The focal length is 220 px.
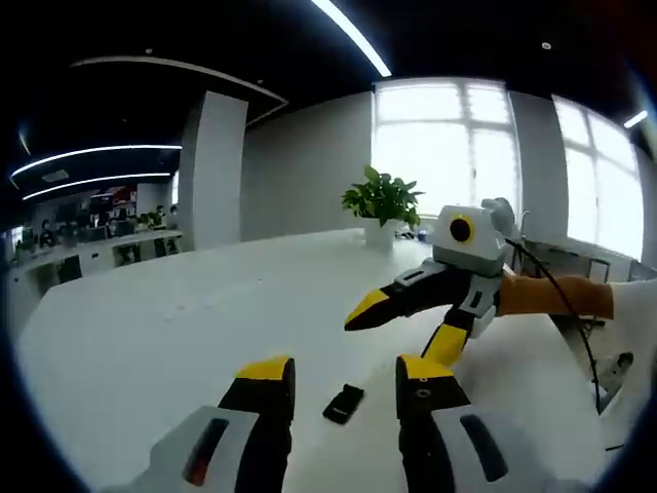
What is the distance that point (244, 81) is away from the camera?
183.9 centimetres

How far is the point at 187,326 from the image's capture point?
0.245 meters

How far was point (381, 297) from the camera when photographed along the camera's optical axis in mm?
181

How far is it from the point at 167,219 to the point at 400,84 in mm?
4047

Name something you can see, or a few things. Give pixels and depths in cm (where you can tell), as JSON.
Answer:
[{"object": "buckle", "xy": [344, 404], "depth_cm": 15.2}, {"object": "desk", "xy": [154, 338]}]

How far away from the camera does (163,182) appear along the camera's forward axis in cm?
359.0

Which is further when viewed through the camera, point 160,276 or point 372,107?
point 372,107

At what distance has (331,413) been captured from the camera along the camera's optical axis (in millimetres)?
142

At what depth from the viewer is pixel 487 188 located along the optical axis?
1801 millimetres

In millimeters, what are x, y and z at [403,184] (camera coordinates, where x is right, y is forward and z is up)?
(302, 928, 338)

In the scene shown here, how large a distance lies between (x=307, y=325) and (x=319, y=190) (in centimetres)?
257.2

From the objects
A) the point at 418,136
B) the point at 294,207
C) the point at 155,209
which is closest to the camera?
the point at 418,136

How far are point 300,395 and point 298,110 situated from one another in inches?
135.66

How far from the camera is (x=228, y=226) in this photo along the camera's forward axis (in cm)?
262.2

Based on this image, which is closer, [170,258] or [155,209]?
[170,258]

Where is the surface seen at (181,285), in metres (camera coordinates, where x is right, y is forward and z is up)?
(-0.348, 0.389, -0.060)

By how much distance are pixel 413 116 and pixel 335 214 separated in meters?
1.555

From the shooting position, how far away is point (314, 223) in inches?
109.73
